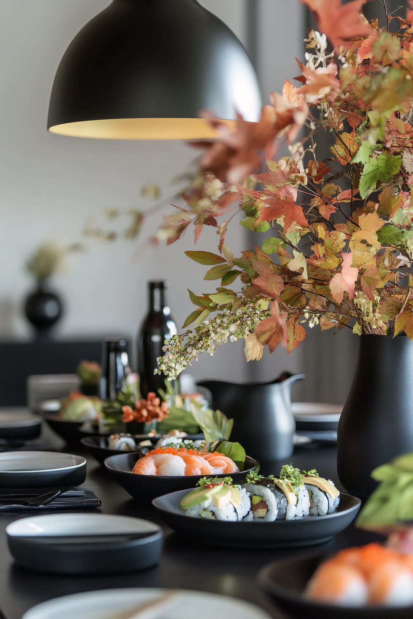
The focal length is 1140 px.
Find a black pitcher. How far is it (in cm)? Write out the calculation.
Position in the image: (259, 414)
Edges: (214, 380), (292, 450)
Size in the image = sqrt((292 - 214)^2 + (450 - 380)^2) = 105 px
True size: about 15.9 cm
Distance = focal length * true size / size in the image = 1140 * 15.9 / 105 = 172.6 cm
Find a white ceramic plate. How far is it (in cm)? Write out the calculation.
Position in the image: (77, 525)
Edges: (5, 527), (155, 525)
Size in the image = sqrt((155 - 5)^2 + (527 - 525)^2) = 150 px
True size: about 16.2 cm
Distance = focal length * true size / size in the image = 1140 * 16.2 / 150 = 123.1 cm
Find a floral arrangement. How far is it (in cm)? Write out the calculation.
Position in the image: (49, 259)
Edges: (28, 272), (78, 243)
Size in the image = sqrt((78 - 28)^2 + (272 - 243)^2) = 58 px
True size: about 22.4 cm
Distance = focal length * true size / size in the image = 1140 * 22.4 / 58 = 440.3 cm
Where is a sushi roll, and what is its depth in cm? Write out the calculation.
Position in the image: (217, 501)
Edges: (182, 499), (249, 501)
Size in the image = sqrt((249 - 182)^2 + (501 - 499)^2) = 67 px
True size: about 7.4 cm
Distance = focal length * true size / size in the image = 1140 * 7.4 / 67 = 125.9 cm
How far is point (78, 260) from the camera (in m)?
4.59
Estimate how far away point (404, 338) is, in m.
1.46
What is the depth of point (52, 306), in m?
4.35
